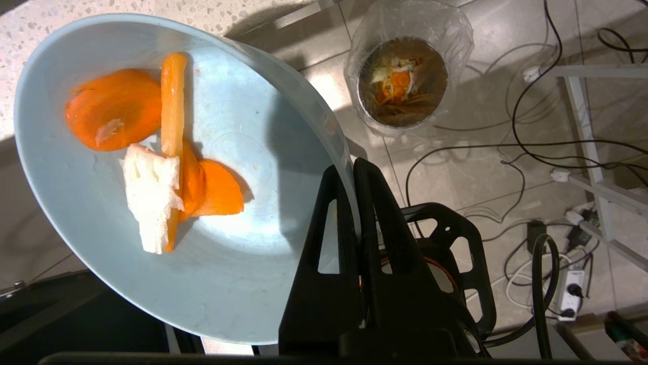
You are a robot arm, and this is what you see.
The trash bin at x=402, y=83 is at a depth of eighty-eight centimetres.
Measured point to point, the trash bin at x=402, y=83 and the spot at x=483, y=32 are thirty-one centimetres apart.
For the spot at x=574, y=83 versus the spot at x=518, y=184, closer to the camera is the spot at x=574, y=83.
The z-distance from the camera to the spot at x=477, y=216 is one hundred thirteen centimetres.
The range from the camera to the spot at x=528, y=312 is one hundred twenty-four centimetres.
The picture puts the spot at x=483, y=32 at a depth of ninety-five centimetres.
